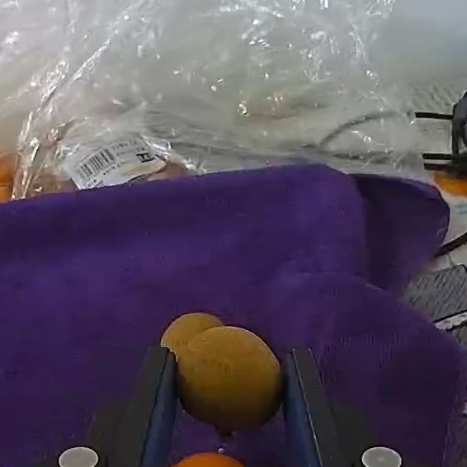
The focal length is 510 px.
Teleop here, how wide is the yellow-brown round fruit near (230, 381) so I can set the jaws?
2.2 centimetres
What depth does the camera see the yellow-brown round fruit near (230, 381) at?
10.3 centimetres
